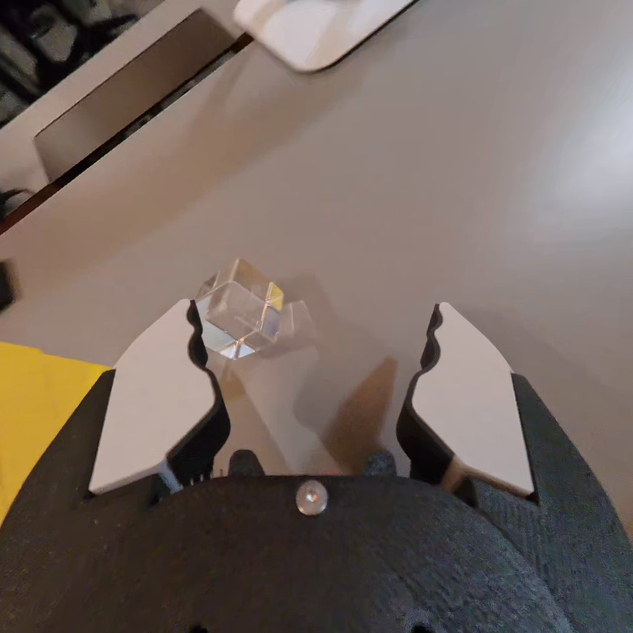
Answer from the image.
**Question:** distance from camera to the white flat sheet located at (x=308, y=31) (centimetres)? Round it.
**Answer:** 25

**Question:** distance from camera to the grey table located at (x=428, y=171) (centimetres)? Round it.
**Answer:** 19

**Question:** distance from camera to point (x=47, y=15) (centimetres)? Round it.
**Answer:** 177

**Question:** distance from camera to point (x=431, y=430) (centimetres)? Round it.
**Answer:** 7

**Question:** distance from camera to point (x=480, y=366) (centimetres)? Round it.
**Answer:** 8

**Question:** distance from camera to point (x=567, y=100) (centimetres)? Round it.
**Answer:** 18

